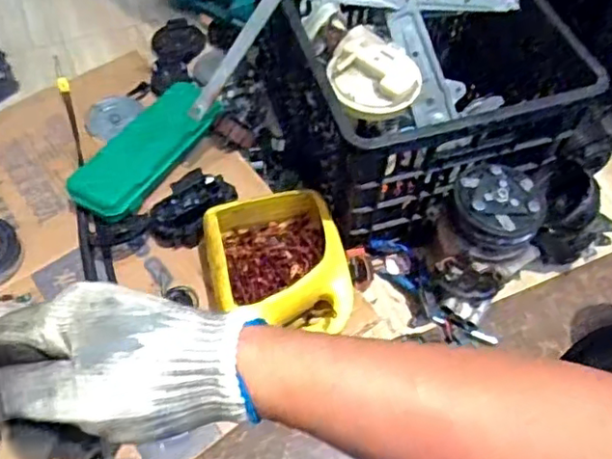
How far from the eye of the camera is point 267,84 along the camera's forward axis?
1.061 meters

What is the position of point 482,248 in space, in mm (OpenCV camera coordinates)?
(219, 23, 756)

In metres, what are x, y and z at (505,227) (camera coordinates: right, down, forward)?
(0.237, -0.003, 0.721)

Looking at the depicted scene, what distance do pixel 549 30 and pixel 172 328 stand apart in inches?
28.24

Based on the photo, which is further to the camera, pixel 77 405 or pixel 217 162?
pixel 217 162

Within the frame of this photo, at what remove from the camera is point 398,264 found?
36.31 inches

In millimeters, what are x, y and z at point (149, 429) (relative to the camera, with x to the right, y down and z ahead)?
(-70, 90, 273)

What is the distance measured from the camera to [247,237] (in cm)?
89.0

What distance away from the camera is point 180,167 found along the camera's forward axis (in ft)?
3.187

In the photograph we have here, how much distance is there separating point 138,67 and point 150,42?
2.97 inches

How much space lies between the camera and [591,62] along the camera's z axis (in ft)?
2.474

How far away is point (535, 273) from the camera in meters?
0.922

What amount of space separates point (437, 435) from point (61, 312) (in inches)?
6.98

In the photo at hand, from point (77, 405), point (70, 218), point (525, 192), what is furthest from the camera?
point (70, 218)

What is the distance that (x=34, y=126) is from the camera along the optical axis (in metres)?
1.050

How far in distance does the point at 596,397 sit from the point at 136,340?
0.202m

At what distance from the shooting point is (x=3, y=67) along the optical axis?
3.499 feet

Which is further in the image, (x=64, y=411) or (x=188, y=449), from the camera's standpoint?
(x=188, y=449)

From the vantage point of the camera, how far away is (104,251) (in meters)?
0.898

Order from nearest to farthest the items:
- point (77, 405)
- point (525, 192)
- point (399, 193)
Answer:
point (77, 405) → point (525, 192) → point (399, 193)

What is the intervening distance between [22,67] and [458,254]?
882 millimetres

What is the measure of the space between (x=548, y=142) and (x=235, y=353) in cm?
64.5

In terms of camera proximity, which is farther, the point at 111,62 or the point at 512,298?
the point at 111,62
